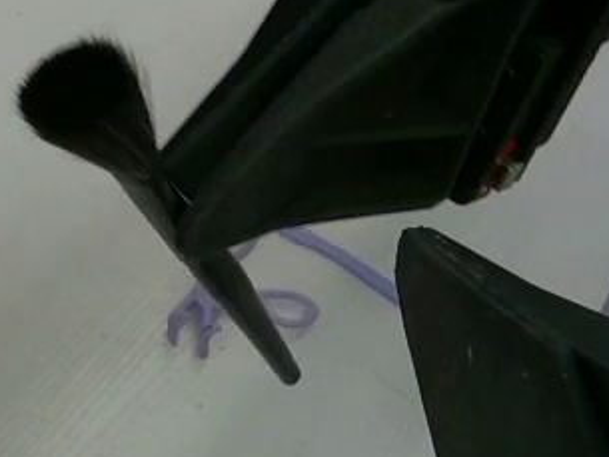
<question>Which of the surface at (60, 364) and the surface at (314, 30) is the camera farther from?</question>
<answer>The surface at (60, 364)</answer>
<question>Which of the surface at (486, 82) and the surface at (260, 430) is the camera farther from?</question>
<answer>The surface at (260, 430)</answer>
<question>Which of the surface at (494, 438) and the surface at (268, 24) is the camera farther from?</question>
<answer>The surface at (268, 24)</answer>
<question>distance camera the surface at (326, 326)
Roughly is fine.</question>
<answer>About 49 centimeters</answer>
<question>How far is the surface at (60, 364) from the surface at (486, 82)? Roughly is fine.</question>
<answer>About 32 centimeters</answer>
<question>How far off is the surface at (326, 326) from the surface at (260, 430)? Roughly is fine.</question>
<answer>About 8 centimeters</answer>
